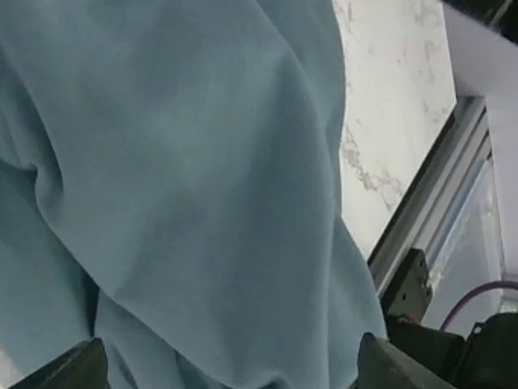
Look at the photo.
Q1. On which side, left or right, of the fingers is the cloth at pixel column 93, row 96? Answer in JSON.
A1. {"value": "left"}

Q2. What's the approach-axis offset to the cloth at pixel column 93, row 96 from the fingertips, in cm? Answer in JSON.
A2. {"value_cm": 7.0}

